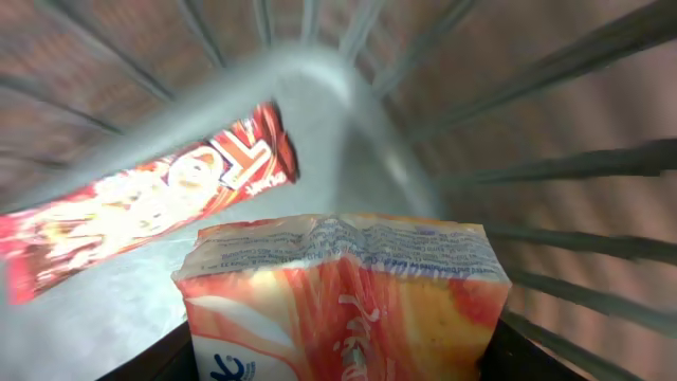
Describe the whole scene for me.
A gray basket or rack with thin bars around its sides sits over a blurry brownish surface. A red packaged snack bar lies inside it on the left. In the foreground, a red, orange and white package is between dark gripper tips at the bottom of the frame.
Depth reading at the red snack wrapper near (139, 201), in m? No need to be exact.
approx. 0.20m
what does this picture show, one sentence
A close view of a red, orange and white package between dark gripper tips, above a gray barred container holding a red-wrapped snack bar.
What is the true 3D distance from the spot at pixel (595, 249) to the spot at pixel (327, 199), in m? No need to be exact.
approx. 0.15m
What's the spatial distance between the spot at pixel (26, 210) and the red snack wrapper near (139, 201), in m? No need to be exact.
approx. 0.06m
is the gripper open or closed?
Closed on a package
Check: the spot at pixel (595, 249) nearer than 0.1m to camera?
no
